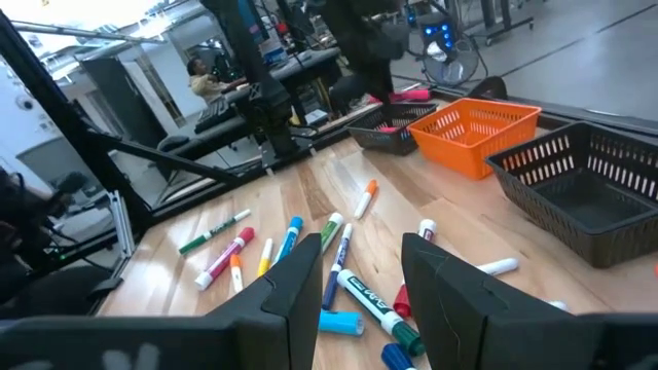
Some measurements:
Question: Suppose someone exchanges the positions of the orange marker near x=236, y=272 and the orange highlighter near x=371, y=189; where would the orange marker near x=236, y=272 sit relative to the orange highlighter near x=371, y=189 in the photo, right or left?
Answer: right

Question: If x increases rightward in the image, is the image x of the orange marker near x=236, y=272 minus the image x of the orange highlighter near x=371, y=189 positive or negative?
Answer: negative

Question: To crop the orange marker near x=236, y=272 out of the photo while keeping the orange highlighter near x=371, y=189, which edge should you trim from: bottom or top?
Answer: bottom

